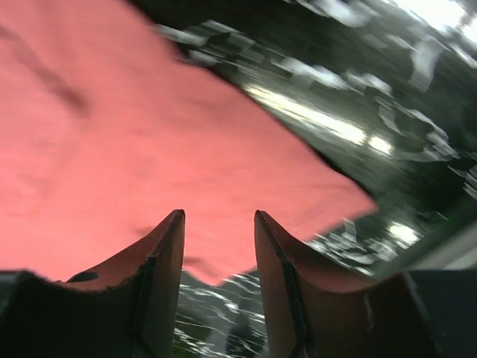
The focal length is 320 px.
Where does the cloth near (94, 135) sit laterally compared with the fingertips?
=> That's 3.6 in to the left.
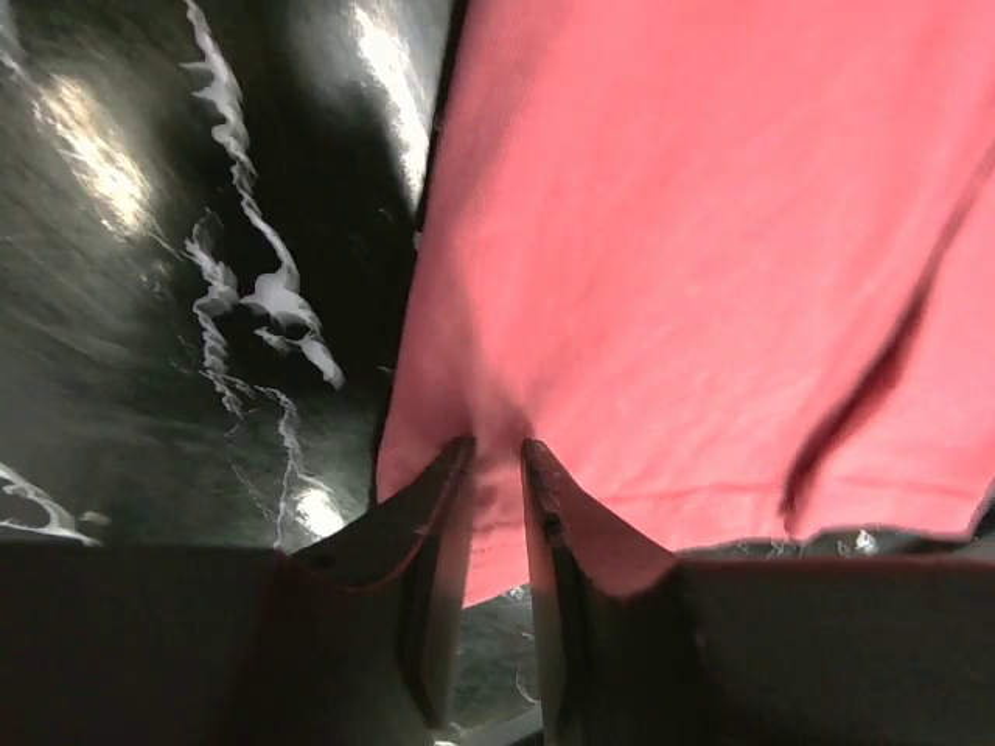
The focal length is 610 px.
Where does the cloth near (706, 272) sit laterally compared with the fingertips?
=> That's 2.0 in to the right.
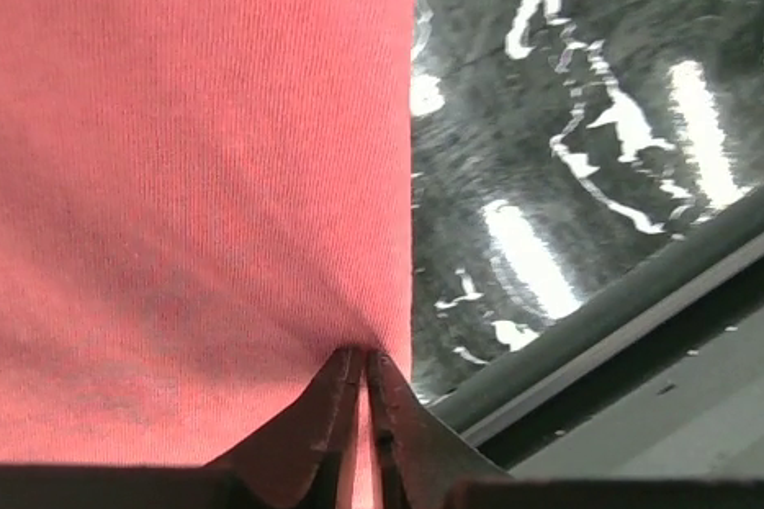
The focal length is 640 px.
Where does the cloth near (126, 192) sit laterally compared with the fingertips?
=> That's 1.6 in to the left.
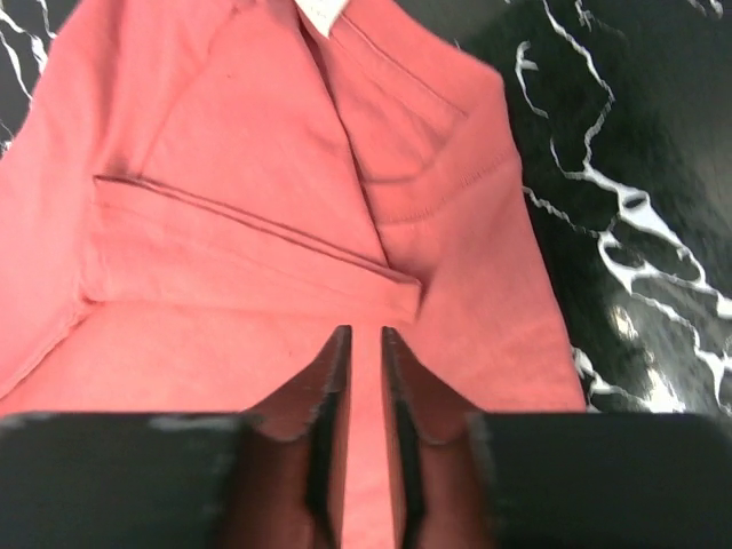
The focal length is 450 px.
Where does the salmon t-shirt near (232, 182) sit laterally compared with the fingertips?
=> That's 2.7 in to the left.
